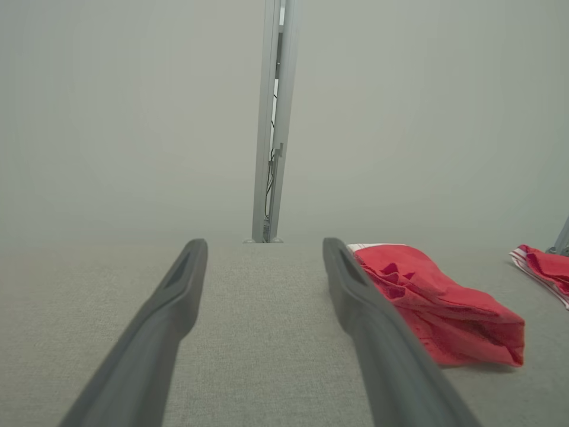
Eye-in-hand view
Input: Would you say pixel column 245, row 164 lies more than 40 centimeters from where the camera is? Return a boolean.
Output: True
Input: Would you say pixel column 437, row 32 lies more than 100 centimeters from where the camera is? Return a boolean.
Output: False
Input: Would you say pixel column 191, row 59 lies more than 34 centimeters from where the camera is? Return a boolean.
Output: True
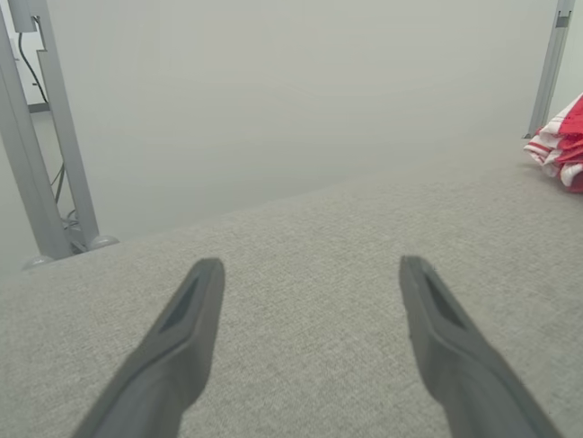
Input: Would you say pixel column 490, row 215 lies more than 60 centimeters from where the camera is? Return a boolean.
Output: False
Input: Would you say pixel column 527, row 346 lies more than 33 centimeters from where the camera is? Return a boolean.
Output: False
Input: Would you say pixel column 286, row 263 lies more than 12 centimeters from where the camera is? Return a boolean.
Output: True
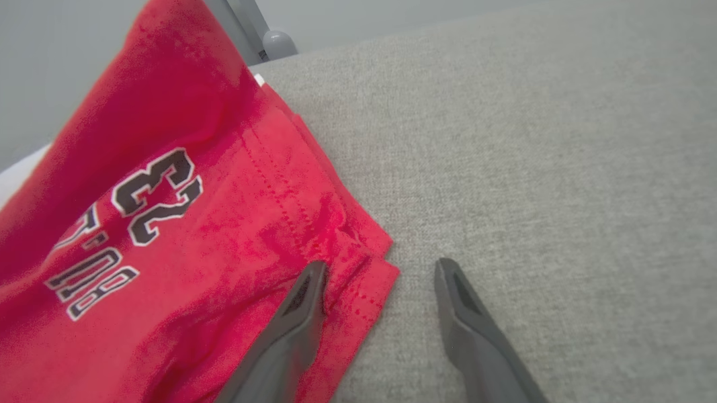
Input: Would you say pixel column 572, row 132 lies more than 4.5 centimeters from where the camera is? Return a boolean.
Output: True
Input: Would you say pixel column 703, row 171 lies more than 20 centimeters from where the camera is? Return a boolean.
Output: False
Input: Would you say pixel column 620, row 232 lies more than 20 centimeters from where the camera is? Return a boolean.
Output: False
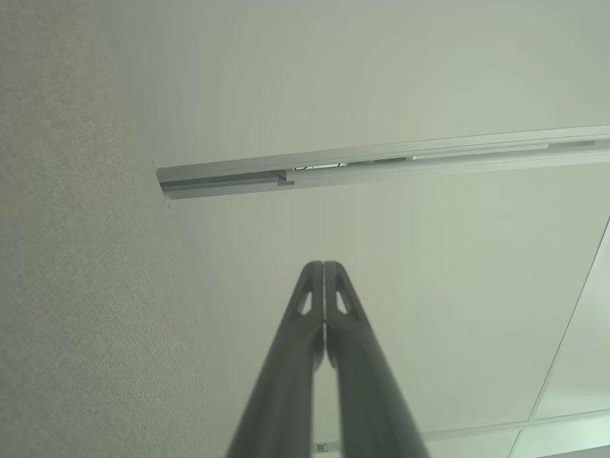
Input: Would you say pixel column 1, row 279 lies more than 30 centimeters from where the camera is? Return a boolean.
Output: False
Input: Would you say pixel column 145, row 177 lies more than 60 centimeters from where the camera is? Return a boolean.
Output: False
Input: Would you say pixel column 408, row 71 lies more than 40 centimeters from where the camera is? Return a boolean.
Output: True
